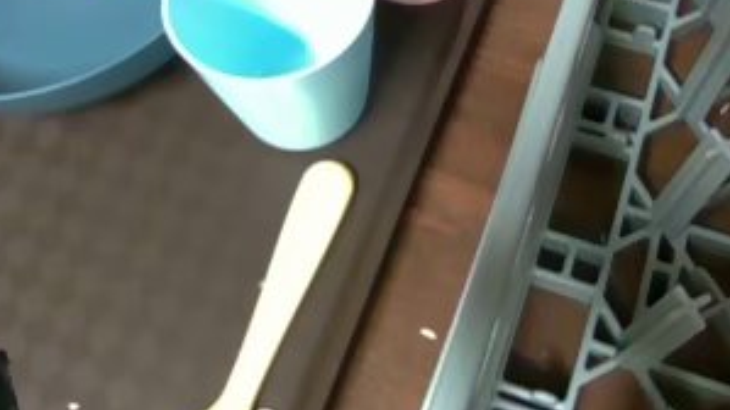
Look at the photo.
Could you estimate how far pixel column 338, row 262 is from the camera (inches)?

~12.9 in

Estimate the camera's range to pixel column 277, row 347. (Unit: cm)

~31.8 cm

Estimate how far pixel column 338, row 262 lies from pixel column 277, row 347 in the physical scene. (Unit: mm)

~41 mm

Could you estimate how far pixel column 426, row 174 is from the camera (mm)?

~341 mm

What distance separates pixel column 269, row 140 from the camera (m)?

~0.335 m

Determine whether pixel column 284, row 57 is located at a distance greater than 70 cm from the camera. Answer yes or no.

No

